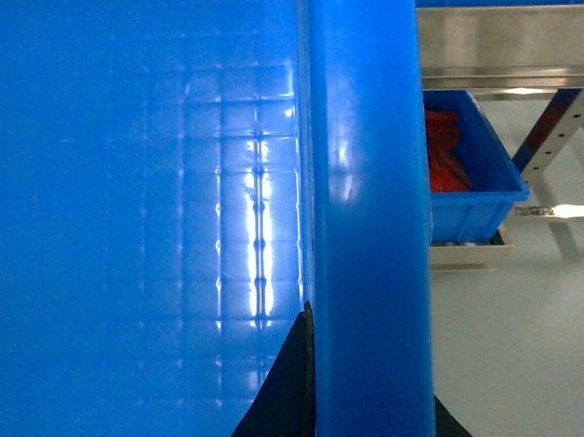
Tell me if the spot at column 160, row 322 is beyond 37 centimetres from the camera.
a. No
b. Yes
a.

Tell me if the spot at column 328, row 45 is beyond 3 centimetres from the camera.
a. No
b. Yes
b.

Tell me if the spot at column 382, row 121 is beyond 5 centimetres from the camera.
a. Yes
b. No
a.

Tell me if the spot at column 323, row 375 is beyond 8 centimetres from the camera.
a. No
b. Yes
a.

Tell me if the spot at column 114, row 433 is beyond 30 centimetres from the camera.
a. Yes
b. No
b.

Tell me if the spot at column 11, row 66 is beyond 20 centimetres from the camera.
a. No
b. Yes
b.

